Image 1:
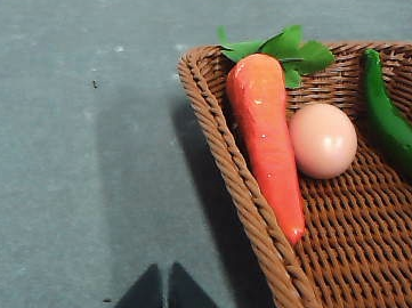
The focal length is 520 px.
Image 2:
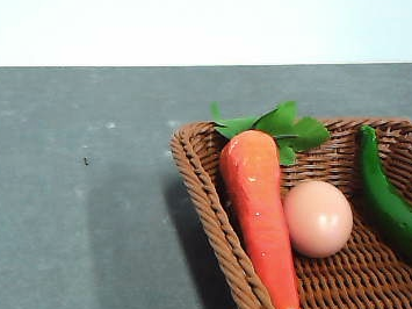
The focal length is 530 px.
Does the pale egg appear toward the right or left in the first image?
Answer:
Right.
